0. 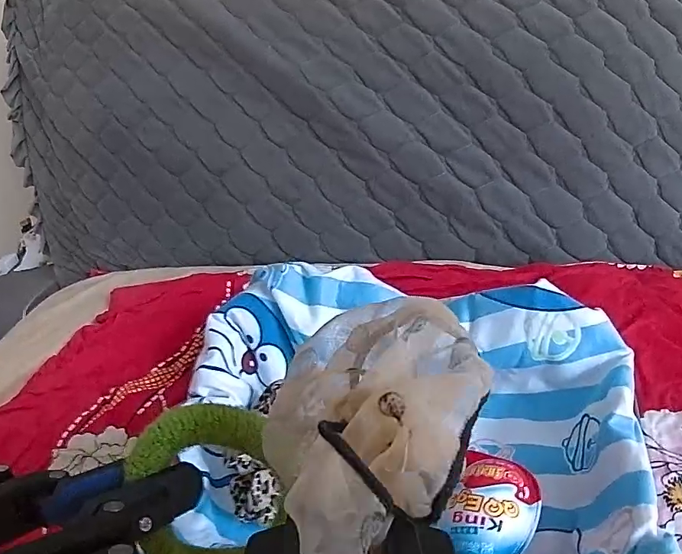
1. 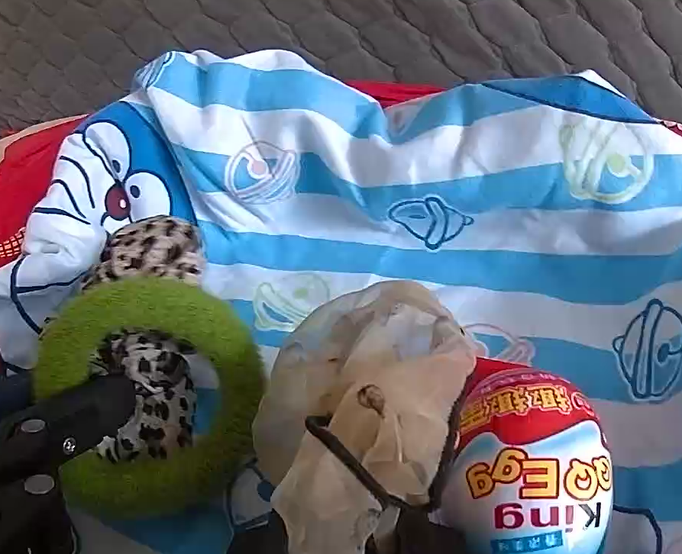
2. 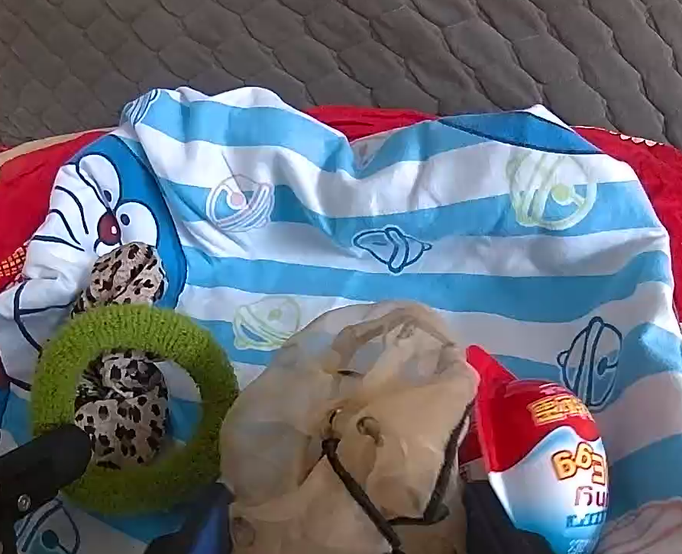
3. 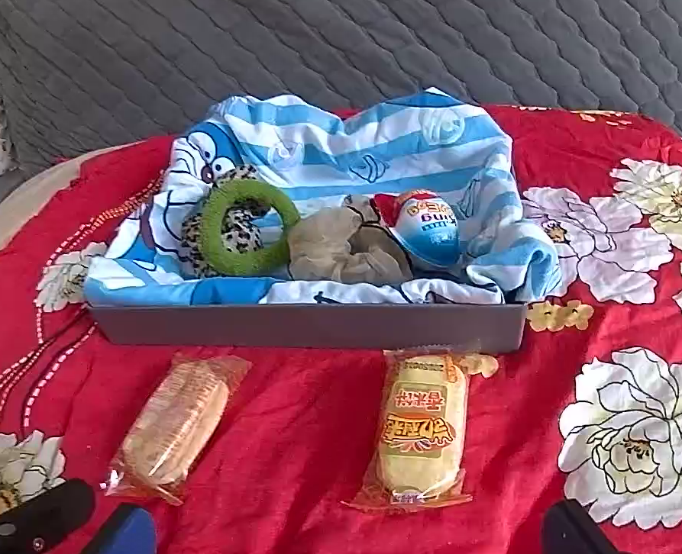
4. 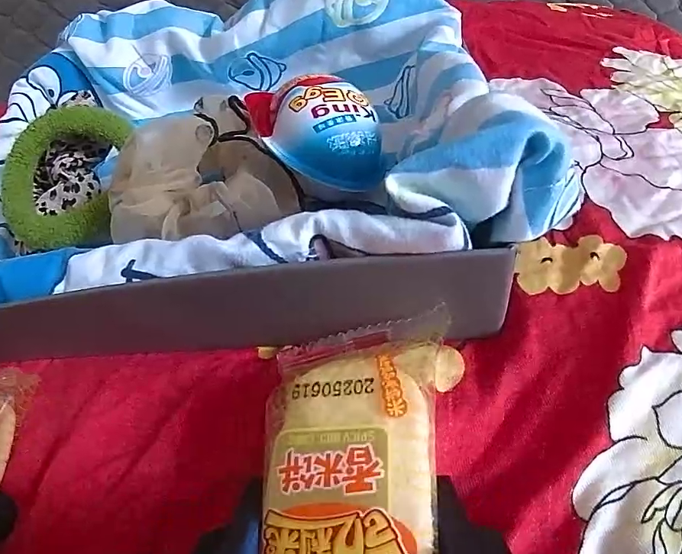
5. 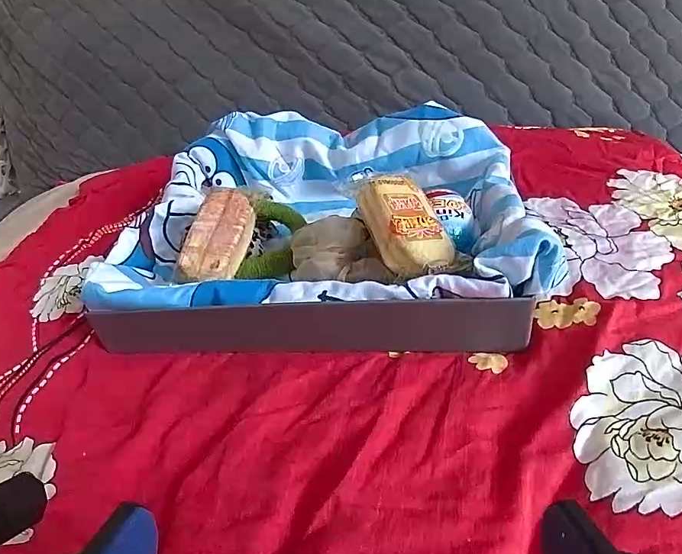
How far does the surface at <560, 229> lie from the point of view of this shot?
Maybe 34.6 centimeters.
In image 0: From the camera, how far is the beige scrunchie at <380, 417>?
Looks like 9.0 centimeters.
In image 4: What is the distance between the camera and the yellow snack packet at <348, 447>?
Maybe 9.7 centimeters.
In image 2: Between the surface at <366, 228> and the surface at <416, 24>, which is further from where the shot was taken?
I'd go with the surface at <416, 24>.
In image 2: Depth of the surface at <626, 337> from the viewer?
Around 14.9 centimeters.
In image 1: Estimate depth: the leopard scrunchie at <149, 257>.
15.9 centimeters, roughly.
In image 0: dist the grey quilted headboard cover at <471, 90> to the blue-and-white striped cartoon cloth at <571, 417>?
Somewhere around 39.0 centimeters.
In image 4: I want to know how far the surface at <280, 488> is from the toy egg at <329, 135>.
I'd say 12.5 centimeters.
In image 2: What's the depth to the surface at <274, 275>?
Estimated at 24.0 centimeters.
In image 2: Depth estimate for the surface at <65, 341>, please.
About 13.9 centimeters from the camera.
